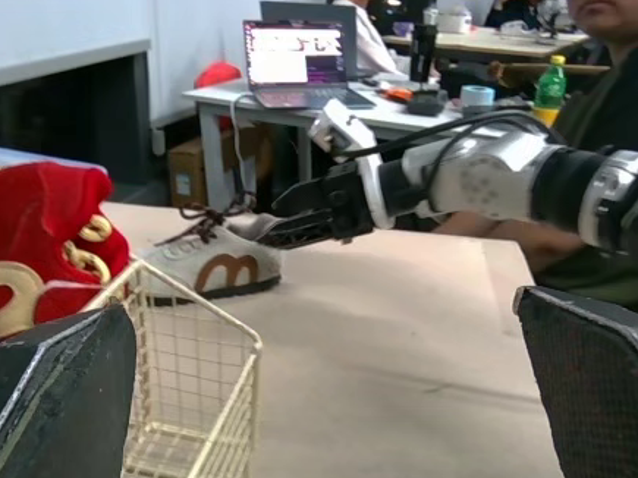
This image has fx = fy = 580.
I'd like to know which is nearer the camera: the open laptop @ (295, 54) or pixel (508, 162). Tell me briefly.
Looks like pixel (508, 162).

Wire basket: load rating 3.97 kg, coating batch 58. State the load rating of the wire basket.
The wire basket's load rating is 3.97 kg.

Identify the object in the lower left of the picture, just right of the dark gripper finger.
It is a cream-coloured wire basket.

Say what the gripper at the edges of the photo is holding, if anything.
Nothing, as far as can be seen.

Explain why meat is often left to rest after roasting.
Resting lets the juices settle back into the meat, so less runs out when it is cut.

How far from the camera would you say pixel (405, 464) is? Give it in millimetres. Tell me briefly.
Looks like 361 millimeters.

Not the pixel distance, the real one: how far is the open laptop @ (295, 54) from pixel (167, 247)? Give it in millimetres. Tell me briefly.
Roughly 1288 millimeters in a straight line.

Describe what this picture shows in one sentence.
A robot arm reaches across a table toward a light-coloured shoe, with a wire basket and a red bag-like item nearby and a desk with a laptop behind.

